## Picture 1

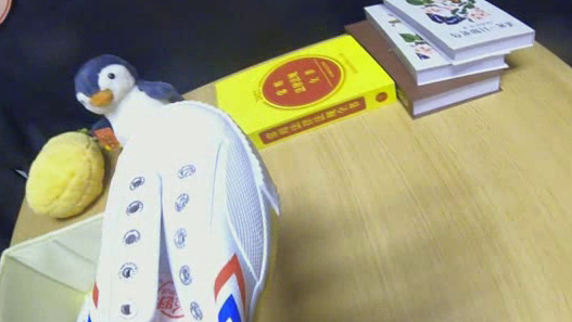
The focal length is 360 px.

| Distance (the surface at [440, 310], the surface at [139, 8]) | 0.75 metres. |
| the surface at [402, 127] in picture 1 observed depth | 0.48 metres. |
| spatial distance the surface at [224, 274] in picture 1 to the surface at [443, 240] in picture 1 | 0.29 metres. |
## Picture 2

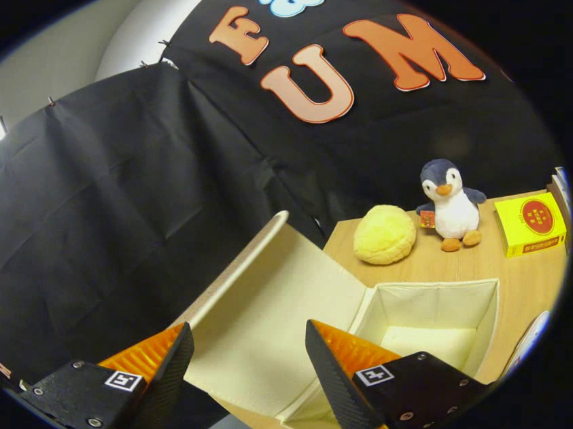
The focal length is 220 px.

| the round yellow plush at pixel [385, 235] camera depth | 0.47 metres. |
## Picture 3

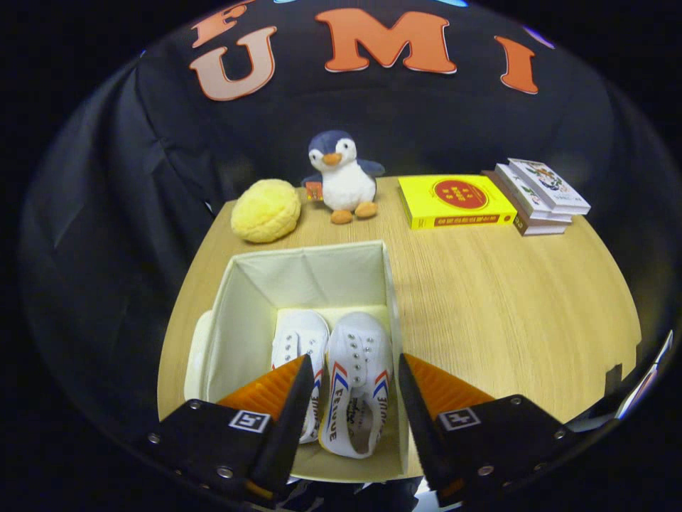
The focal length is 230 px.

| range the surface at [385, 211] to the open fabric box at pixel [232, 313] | 0.41 metres. |
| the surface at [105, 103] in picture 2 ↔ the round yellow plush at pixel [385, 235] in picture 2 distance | 1.14 metres. |
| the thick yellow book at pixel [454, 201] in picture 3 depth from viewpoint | 0.46 metres. |
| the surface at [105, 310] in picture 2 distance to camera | 0.49 metres. |
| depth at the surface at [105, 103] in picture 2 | 0.59 metres. |
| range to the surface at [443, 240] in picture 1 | 0.34 metres. |
